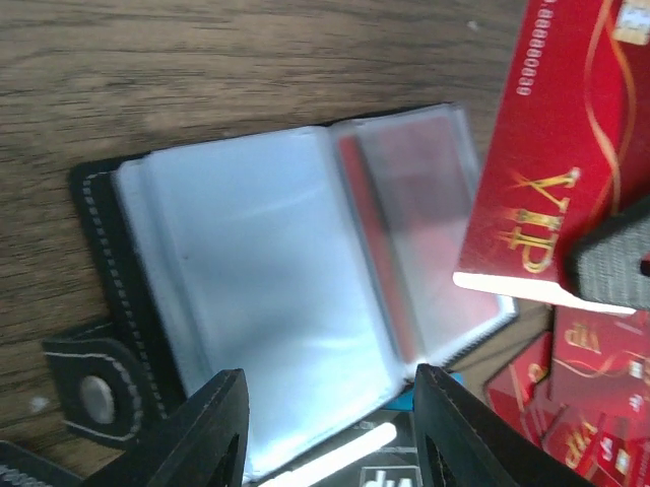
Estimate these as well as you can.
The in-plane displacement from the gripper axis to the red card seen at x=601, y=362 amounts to 147 millimeters to the right and 75 millimeters down.
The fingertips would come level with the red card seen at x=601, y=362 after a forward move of 95 millimeters.
